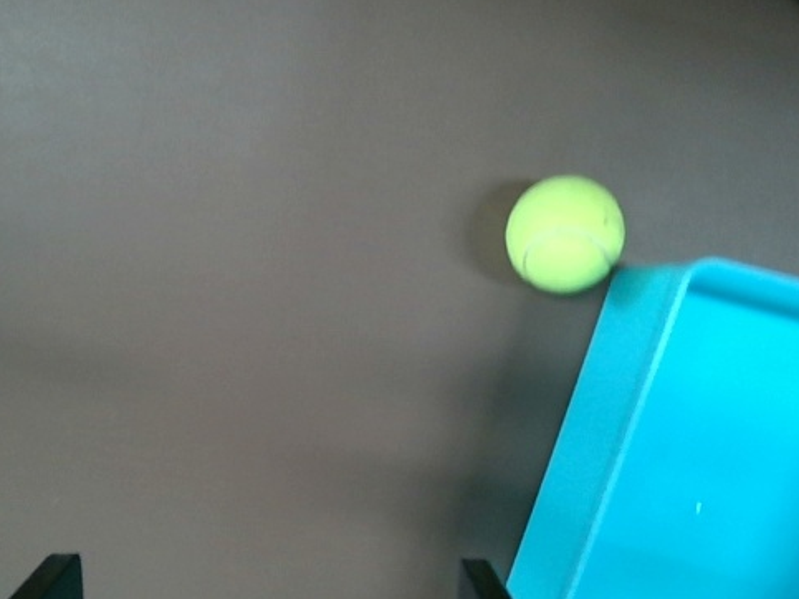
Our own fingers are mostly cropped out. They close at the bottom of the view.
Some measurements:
1. Horizontally speaking, is the tennis ball at [563, 234] right of the tool tip?
yes
2. if the hand moves 0.1 meters straight ahead, does it still fall short of the tennis ball at [563, 234]
yes
3. In the camera's picture, would you move the gripper up or down to point at the tennis ball at [563, 234]?
up
